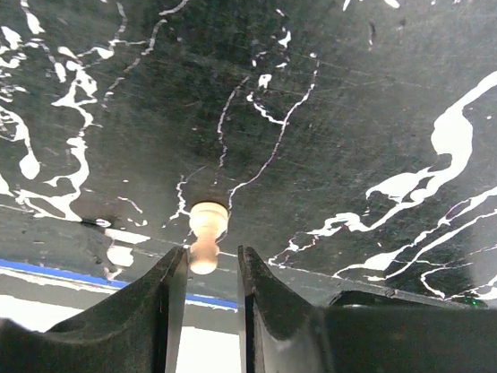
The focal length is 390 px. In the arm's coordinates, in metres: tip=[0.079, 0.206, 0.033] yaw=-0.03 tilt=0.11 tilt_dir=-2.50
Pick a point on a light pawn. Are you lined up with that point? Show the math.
Light pawn: pixel (208, 225)
Going straight down, the gripper lands at: (210, 245)
Gap right in the image ≈ -0.003 m
Gap up in the image ≈ -0.001 m
Image right, in the arm's axes = (cos(yaw), sin(yaw)) = (cos(-0.03), sin(-0.03)) = (1.000, -0.030)
Image up, in the arm's axes = (-sin(yaw), cos(yaw)) = (0.030, 1.000)
Move = gap right * image right + gap up * image up = -0.003 * (1.000, -0.030) + (-0.001) * (0.030, 1.000) = (-0.003, -0.001) m
Goal = tip + move = (0.079, 0.206) + (-0.003, -0.001) = (0.076, 0.205) m
Length of the move = sqrt((-0.003)^2 + (-0.001)^2) = 0.003 m
Lined up (within 0.02 m)? 0.003 < 0.02, so yes
